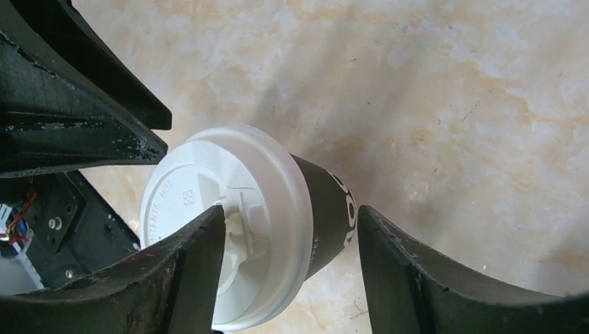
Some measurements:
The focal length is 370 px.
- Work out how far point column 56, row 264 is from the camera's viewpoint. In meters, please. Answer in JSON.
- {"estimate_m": 0.382}
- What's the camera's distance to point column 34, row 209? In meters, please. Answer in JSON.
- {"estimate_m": 0.399}
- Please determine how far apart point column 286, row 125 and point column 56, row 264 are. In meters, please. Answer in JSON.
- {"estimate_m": 0.295}
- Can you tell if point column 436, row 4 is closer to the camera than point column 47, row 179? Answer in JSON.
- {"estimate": true}
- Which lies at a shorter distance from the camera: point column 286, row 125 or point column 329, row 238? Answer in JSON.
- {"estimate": "point column 329, row 238"}
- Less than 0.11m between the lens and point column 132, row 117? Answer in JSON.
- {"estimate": false}
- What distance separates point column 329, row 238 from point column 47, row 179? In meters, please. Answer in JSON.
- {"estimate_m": 0.344}
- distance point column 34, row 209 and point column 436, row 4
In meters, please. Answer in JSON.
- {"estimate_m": 0.439}
